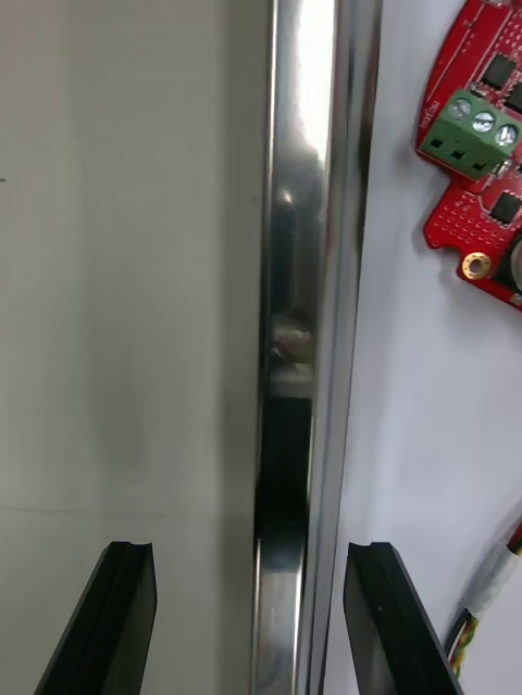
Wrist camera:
<question>I need the actual distance from the board at pixel (477, 164) to the spot at (404, 307), not the on-screen one.
1) 160 millimeters
2) 16 millimeters
3) 74 millimeters
4) 34 millimeters</question>
<answer>4</answer>
<question>What's the distance to the board at pixel (477, 164) from the camera position?
1) 41 millimeters
2) 60 millimeters
3) 87 millimeters
4) 127 millimeters</question>
<answer>3</answer>
<question>What's the depth to the spot at (443, 175)?
1) 210 millimeters
2) 97 millimeters</question>
<answer>2</answer>
<question>Report the depth value at the spot at (330, 339).
1) 38 millimeters
2) 78 millimeters</question>
<answer>2</answer>
<question>how far away is the spot at (384, 350) from the camera in this shot
1) 238 millimeters
2) 49 millimeters
3) 108 millimeters
4) 523 millimeters</question>
<answer>3</answer>
<question>How far is the spot at (330, 339) from the spot at (443, 175)?
1) 52 millimeters
2) 21 millimeters
3) 33 millimeters</question>
<answer>1</answer>
<question>How distant is the spot at (19, 444) from the spot at (454, 498)?
1) 28 millimeters
2) 59 millimeters
3) 13 millimeters
4) 123 millimeters</question>
<answer>4</answer>
<question>What's the distance from my viewpoint to the spot at (454, 498)?
1) 167 millimeters
2) 119 millimeters
3) 84 millimeters</question>
<answer>2</answer>
